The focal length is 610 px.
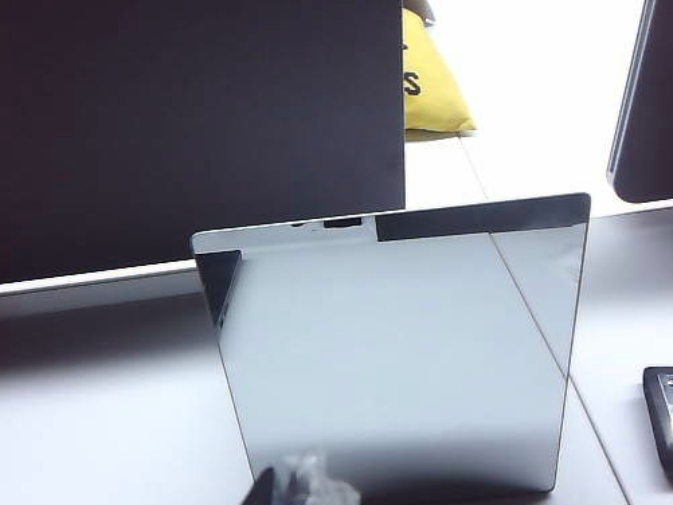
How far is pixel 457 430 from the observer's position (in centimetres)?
38.2

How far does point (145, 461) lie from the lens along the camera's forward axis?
0.472 meters

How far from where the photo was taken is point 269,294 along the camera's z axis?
31.6 cm

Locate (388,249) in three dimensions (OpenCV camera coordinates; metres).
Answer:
(0.026, -0.002, 0.307)

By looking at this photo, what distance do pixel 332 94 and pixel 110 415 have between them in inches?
12.54

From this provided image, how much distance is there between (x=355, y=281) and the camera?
0.316 meters

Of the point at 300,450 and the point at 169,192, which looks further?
the point at 169,192

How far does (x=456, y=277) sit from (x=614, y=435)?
227 mm

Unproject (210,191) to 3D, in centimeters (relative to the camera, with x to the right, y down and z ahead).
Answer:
(-11.3, -5.5, 54.6)

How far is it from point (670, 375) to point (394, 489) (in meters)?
0.221

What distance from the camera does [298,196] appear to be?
552mm

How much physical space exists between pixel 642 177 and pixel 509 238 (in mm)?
345

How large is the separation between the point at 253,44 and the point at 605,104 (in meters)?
0.533

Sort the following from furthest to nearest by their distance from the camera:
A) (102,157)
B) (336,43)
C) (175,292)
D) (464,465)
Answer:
(175,292)
(102,157)
(336,43)
(464,465)

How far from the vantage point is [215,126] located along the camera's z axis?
19.85 inches

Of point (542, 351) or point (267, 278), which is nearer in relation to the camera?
point (267, 278)

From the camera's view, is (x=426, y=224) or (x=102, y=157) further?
(x=102, y=157)

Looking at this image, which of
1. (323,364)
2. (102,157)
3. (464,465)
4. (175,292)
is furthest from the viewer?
(175,292)

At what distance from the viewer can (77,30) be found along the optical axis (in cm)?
45.0

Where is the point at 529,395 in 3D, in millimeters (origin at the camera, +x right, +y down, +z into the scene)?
(115, 85, 368)

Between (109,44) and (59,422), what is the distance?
30.4cm

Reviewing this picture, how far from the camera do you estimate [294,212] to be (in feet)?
1.847

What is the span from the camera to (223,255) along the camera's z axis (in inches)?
11.85
